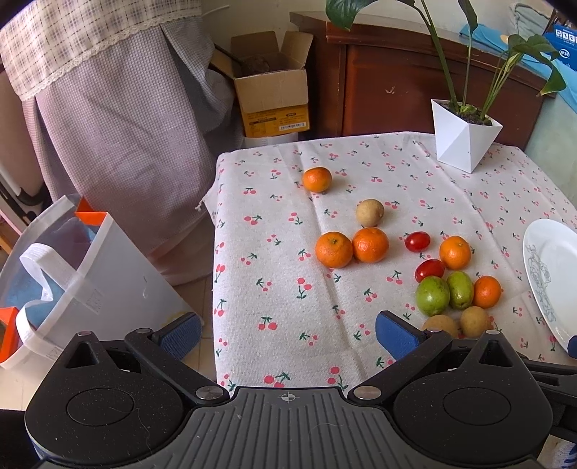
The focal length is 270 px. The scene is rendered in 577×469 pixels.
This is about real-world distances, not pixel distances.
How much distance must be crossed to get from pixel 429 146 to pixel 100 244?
478 mm

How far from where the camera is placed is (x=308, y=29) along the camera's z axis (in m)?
0.36

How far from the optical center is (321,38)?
0.32 meters

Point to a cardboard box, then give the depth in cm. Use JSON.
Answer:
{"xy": [271, 94], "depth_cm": 41.5}

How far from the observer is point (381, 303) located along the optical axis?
206mm

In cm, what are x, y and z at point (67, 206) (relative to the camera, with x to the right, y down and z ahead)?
(-34.6, -6.8, 30.9)

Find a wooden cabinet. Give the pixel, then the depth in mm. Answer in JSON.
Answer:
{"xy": [397, 83], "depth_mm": 303}

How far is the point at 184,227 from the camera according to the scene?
19.26 inches

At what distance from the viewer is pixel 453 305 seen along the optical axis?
0.19m

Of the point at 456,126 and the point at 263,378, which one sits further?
the point at 456,126

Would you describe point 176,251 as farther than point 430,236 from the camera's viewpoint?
Yes

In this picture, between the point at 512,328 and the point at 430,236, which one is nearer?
the point at 512,328

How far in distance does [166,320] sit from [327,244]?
307 mm

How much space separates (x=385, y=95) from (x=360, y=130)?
68 millimetres

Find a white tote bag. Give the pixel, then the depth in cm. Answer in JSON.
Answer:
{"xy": [72, 274], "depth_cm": 20.8}

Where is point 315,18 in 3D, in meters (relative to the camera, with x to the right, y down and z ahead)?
(0.035, -0.327, 0.275)

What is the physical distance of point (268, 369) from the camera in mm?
178

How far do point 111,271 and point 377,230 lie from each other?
11.51 inches

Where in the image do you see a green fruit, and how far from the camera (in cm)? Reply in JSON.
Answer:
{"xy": [432, 296], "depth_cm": 18.3}

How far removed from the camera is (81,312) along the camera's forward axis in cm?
22.5

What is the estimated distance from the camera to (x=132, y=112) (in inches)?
12.11
